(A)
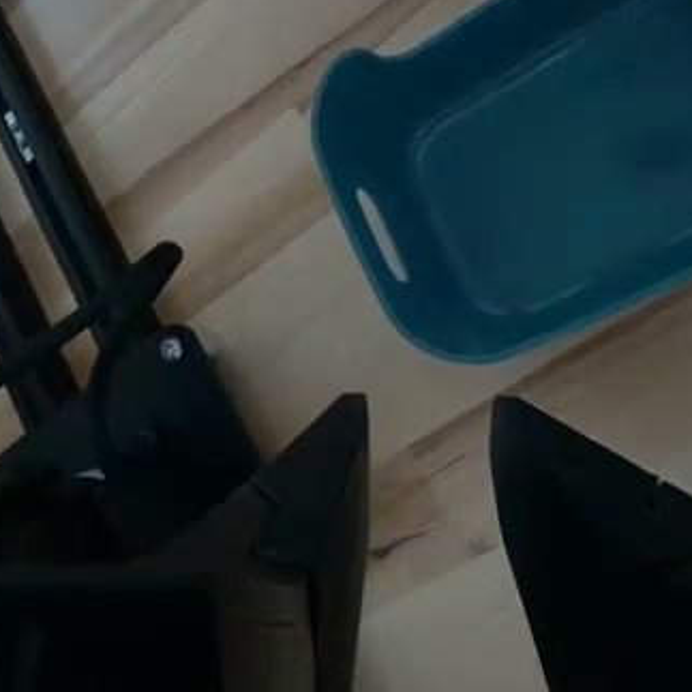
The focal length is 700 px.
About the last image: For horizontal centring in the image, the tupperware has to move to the left.
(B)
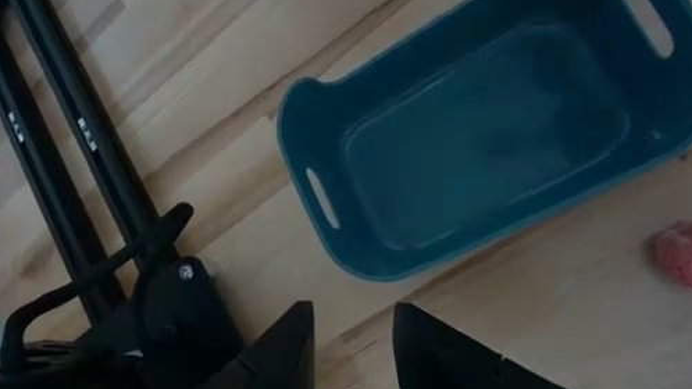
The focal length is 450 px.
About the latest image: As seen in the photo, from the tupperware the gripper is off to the left.
